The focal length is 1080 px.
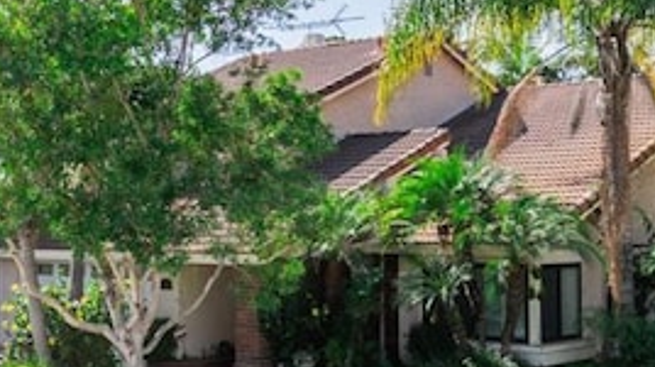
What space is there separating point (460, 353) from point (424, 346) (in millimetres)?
1043

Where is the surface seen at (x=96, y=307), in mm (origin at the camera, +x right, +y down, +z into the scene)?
(-4011, 2142, 18655)

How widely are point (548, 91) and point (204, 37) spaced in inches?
601

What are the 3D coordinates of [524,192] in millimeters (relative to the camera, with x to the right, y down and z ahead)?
(3386, 150, 18863)

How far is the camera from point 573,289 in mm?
19797

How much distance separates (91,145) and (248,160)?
165cm

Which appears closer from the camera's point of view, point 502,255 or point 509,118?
point 502,255

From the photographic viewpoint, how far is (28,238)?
52.1 ft

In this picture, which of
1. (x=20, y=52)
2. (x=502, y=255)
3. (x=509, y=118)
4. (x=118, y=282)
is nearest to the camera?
(x=20, y=52)

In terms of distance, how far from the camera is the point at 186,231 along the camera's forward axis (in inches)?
426

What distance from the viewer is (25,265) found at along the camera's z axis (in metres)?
14.0

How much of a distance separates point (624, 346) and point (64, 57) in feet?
38.4

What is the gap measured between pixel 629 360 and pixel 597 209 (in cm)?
271

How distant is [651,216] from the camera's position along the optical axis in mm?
21048

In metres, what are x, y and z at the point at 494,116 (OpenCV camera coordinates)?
(3.84, -1.55, 25.16)

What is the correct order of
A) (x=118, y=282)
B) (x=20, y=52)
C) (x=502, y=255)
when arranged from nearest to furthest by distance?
(x=20, y=52), (x=118, y=282), (x=502, y=255)

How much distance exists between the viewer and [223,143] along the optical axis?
11.0 m

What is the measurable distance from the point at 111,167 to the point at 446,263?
8576mm

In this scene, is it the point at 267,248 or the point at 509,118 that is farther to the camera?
the point at 509,118

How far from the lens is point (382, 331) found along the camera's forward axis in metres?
19.2

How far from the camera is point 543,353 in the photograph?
735 inches

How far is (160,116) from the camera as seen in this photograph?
1097 cm
